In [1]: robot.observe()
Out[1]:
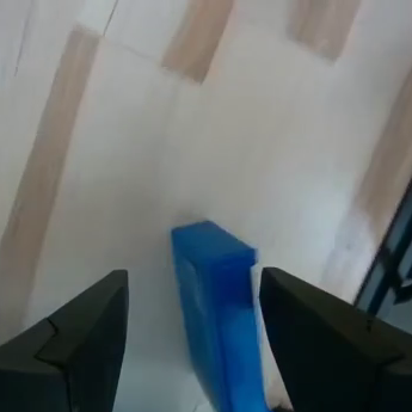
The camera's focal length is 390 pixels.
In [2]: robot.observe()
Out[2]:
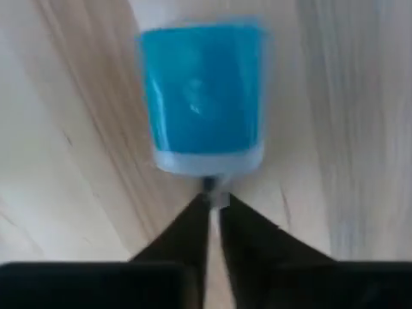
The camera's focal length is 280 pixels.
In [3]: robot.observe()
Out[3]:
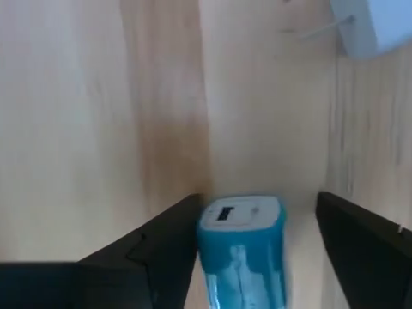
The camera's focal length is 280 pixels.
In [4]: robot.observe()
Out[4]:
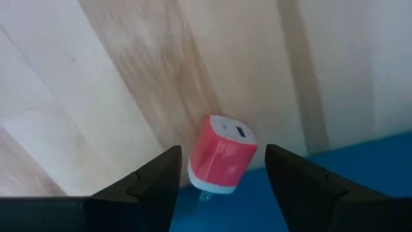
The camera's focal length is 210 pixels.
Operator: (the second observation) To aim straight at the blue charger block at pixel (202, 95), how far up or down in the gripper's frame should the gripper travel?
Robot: up by 4.5 cm
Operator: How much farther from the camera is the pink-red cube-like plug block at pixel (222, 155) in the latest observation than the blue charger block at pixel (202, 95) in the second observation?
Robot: 3.0 cm
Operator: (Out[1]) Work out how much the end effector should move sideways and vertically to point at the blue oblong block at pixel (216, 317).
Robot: right by 0.4 cm, down by 0.6 cm
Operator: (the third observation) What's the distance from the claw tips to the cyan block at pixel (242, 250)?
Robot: 3.2 cm
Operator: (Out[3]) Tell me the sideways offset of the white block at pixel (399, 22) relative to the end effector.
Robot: right by 3.1 cm
